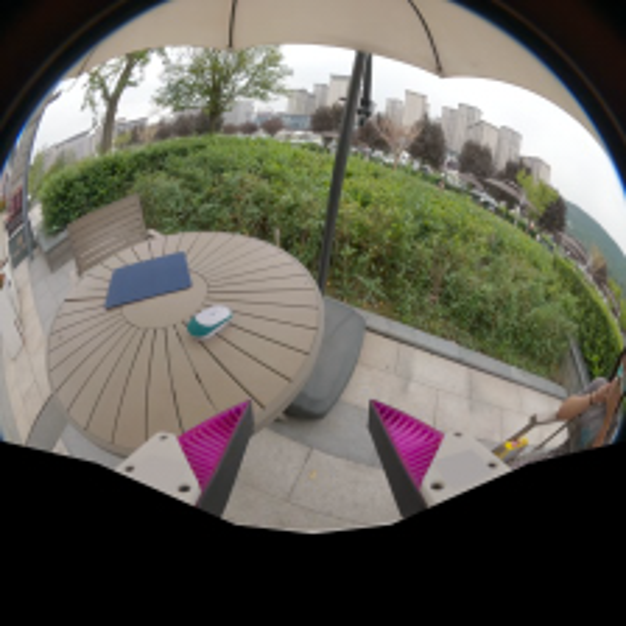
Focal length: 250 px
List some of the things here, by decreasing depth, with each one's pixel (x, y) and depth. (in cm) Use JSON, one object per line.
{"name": "gray umbrella base", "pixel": [345, 331], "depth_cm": 144.4}
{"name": "dark blue notebook", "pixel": [163, 275], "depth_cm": 56.2}
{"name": "teal and white mouse", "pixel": [213, 319], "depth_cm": 43.7}

